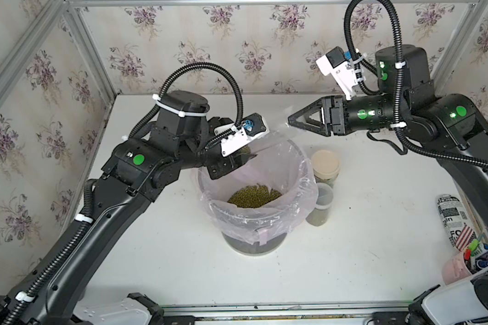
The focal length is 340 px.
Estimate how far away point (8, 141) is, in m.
0.770
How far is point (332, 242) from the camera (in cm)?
89.1
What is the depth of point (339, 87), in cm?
55.3
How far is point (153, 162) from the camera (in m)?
0.448
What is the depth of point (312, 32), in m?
1.095
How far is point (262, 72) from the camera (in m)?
1.207
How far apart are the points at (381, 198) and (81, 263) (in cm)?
80.0
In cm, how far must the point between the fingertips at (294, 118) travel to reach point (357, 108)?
12.2
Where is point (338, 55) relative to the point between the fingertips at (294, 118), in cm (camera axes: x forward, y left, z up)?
-5.5, -6.8, 10.5
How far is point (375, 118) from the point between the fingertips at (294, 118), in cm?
14.4
